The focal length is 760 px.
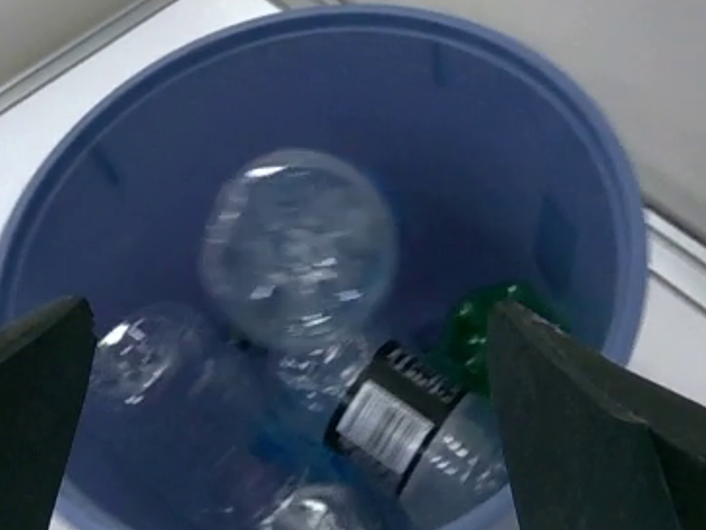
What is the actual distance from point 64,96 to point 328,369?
1.858 ft

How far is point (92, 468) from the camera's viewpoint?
0.276 m

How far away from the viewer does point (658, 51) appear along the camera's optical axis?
18.54 inches

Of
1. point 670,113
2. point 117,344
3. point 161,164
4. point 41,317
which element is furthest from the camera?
point 670,113

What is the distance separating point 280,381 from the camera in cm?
34.2

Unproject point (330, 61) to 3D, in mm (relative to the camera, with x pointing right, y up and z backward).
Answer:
(-11, 96, -355)

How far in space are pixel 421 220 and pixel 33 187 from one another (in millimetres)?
206

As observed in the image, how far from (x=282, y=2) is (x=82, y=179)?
519 mm

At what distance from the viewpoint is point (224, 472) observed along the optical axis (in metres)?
0.338

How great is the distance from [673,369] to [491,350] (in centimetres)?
40.4

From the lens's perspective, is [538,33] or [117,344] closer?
[117,344]

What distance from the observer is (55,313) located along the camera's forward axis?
0.132 metres

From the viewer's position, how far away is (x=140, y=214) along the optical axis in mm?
364

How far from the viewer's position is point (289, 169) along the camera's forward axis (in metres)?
0.380

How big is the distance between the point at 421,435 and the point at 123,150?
0.603ft

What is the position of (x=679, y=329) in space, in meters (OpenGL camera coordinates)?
(0.217, -0.042, -0.519)

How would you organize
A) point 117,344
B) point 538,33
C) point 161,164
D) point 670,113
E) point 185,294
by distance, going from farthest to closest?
point 538,33 → point 670,113 → point 185,294 → point 161,164 → point 117,344

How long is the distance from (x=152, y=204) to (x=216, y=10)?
49.5 centimetres

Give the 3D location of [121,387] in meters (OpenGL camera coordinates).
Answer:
(-0.094, -0.049, -0.306)

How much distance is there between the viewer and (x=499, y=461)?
31.8cm

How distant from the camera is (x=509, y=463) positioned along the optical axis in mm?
135

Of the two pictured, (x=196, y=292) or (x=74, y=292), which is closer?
(x=74, y=292)

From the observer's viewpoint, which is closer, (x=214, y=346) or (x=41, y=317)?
(x=41, y=317)
